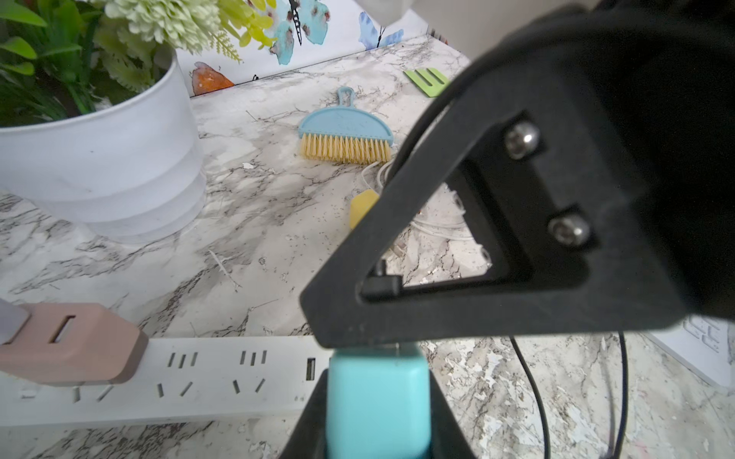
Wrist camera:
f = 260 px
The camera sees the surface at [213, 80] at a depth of 35.9 cm.
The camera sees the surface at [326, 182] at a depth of 29.2 cm.
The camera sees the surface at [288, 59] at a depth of 42.2 cm.
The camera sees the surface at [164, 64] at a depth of 17.9 cm.
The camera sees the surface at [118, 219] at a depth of 18.0 cm.
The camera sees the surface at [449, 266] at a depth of 25.5 cm.
